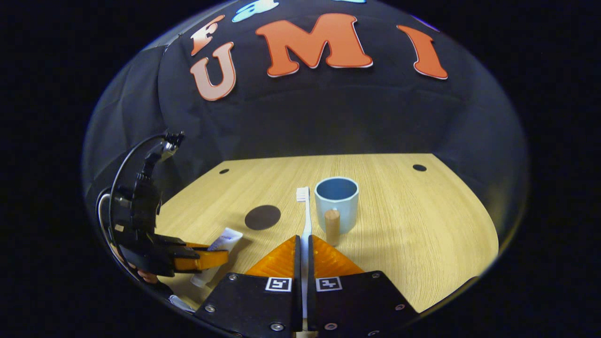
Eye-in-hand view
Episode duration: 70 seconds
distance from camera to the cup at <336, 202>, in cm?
23.9
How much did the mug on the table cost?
The photo can't show what the mug cost, so I can't tell.
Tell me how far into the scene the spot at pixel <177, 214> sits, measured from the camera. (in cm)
40.4
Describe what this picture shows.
A wide-angle view from a gripper with orange fingers shows a wooden table with a mug and a toothbrush, another gripper at the left, and colourful letters on a dark backdrop.
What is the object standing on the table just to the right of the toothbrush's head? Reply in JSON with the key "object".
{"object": "mug"}
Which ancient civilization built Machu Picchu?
The Inca
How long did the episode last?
The episode lasted 70 seconds.
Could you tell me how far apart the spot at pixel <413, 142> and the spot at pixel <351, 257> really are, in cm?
58.5
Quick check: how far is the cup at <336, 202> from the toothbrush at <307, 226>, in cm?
9.7
